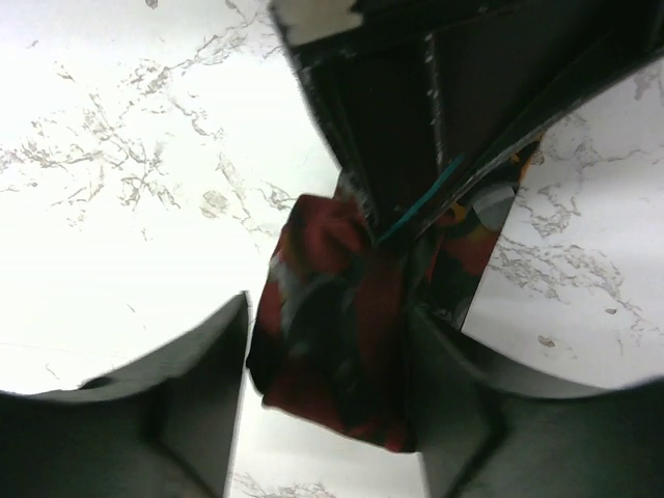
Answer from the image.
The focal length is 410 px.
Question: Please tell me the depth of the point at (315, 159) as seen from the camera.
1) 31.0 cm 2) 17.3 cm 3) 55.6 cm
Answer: 2

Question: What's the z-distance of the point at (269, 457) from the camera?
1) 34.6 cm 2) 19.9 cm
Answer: 2

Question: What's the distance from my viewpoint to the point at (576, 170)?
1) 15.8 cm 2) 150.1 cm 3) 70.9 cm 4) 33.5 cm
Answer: 1

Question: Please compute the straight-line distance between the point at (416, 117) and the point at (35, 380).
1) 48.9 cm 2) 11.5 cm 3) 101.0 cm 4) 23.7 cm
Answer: 4

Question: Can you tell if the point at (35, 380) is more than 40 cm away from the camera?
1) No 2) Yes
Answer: 1

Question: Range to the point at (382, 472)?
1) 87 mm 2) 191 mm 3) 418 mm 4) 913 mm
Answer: 2

